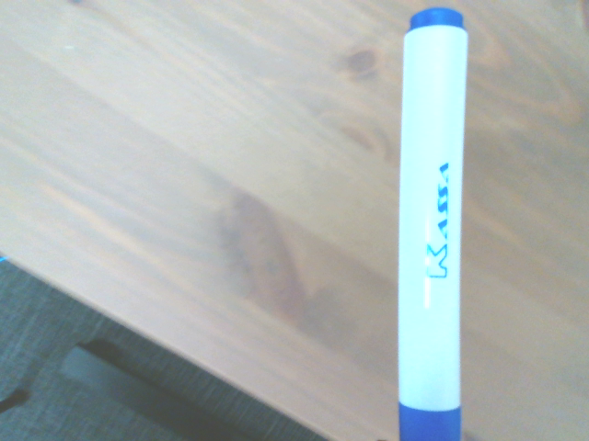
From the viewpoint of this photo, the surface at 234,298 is two hundred fifty-two millimetres away.
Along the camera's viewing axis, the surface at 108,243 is two hundred forty-six millimetres out.
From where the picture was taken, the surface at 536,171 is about two hundred thirty-six millimetres away.
